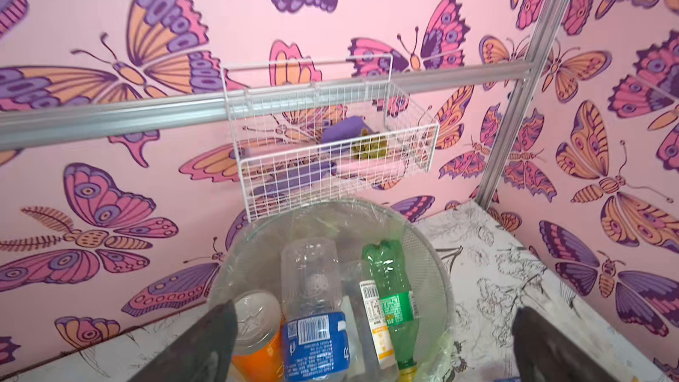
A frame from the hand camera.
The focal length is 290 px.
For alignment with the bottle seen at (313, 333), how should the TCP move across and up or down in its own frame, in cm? It's 5.8 centimeters left and 17.3 centimeters down.
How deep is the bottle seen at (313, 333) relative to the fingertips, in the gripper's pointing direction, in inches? 4.4 inches or so.
